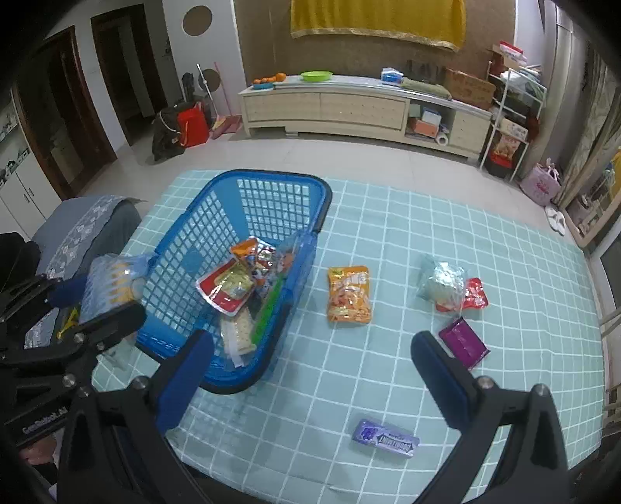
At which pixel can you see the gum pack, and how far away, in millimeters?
(386, 438), 205 millimeters

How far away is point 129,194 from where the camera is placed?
1.362 metres

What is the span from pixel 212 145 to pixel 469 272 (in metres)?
1.891

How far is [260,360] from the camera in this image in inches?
6.60

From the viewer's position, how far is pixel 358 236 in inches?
15.50

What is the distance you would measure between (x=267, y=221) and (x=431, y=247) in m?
0.281

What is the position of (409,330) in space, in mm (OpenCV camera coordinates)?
(134, 91, 298)

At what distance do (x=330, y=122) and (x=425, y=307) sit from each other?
1.468 m

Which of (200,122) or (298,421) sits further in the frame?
(200,122)

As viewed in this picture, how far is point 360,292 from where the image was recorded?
1.078 ft

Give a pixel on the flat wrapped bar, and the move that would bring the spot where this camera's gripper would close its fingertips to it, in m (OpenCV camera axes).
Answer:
(464, 341), offset (0.213, 0.073, 0.143)

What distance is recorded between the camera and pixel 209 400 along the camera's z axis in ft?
0.830

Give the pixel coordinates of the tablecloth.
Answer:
(388, 232)

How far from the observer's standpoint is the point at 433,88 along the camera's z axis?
3.359 feet

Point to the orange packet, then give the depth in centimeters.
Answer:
(348,295), 32.5 centimeters

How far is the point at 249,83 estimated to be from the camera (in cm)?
150.6

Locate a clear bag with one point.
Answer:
(443,285)

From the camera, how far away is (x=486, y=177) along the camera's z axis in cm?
123.0

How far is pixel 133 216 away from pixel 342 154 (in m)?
1.196

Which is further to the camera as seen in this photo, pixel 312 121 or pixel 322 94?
pixel 312 121

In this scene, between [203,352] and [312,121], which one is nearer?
[203,352]

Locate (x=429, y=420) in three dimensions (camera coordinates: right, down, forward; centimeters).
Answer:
(14.8, 19.7, 22.4)
